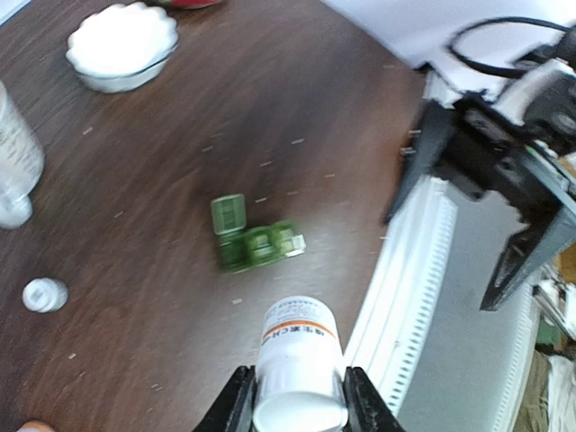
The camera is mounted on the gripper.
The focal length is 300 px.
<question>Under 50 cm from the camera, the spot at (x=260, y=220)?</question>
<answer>Yes.</answer>
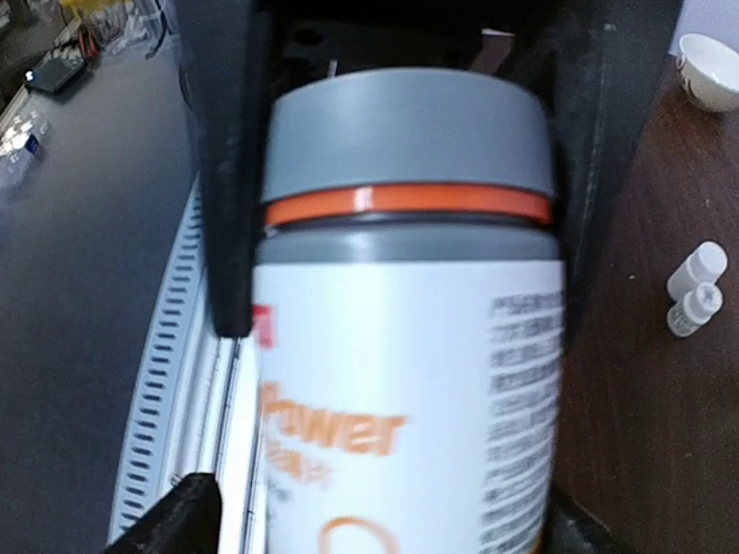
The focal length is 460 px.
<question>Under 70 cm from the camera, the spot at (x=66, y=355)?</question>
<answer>Yes.</answer>
